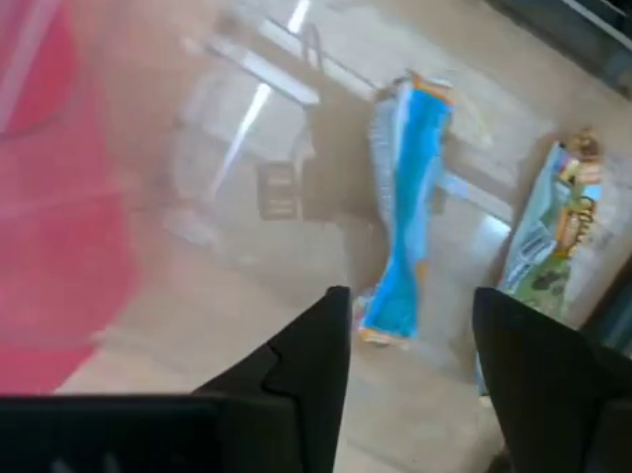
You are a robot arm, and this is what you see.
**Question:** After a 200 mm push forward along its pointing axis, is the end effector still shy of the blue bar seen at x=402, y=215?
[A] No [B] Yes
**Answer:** A

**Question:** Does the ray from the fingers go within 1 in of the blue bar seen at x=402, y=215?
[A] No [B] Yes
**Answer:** B

